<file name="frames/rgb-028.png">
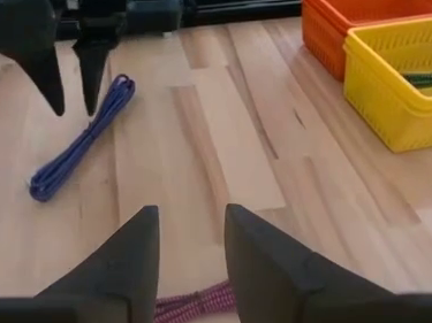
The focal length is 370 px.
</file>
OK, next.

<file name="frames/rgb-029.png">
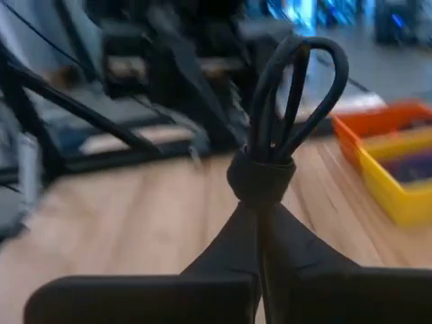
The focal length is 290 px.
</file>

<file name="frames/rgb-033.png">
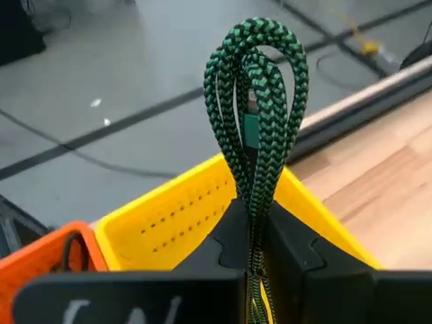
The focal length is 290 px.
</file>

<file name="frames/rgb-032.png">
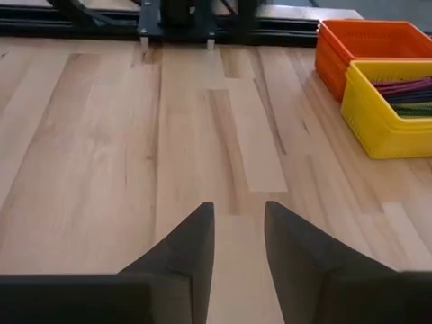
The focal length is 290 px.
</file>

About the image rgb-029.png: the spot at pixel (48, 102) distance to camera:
56 centimetres
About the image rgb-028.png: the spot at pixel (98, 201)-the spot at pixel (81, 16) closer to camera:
the spot at pixel (81, 16)
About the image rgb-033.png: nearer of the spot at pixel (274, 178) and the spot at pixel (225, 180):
the spot at pixel (274, 178)
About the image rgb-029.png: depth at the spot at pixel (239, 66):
26 centimetres
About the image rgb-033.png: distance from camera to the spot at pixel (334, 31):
187 centimetres
